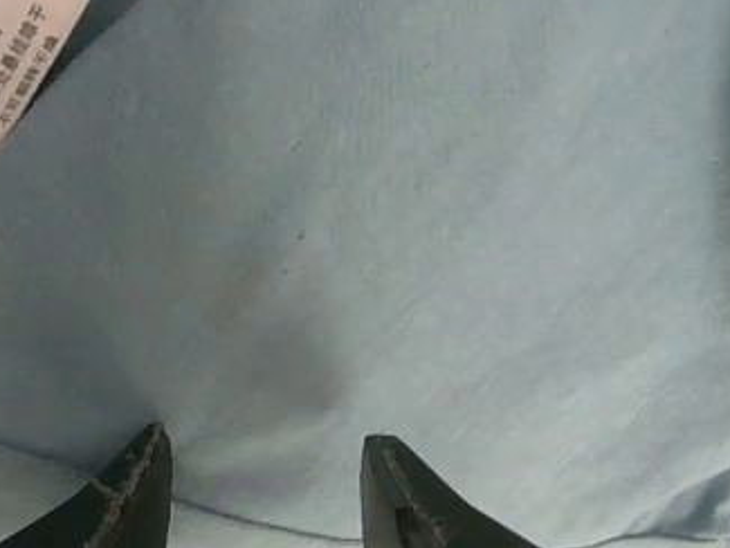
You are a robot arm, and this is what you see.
distance camera the spot at pixel [227, 432]
Measure in cm.
Answer: 14.6 cm
From the viewpoint of this shot, is the spot at pixel [174, 261] under 9.8 cm away? (yes/no)
Answer: no
What is the distance between the spot at pixel [1, 396] and the spot at pixel [304, 250], measured point to point (cm)?
Answer: 5.0 cm
So how far away from us is the spot at pixel [338, 50] in this picture (cm)?
Answer: 12.5 cm
More than 20 cm between the camera and the spot at pixel [1, 396]? (yes/no)
Answer: no
Estimate how far from the lens the spot at pixel [439, 147] is. Measure in cm.
Answer: 13.8 cm
Measure the spot at pixel [227, 432] to the spot at pixel [439, 147], straight line. Measure in cm.
Answer: 5.8 cm
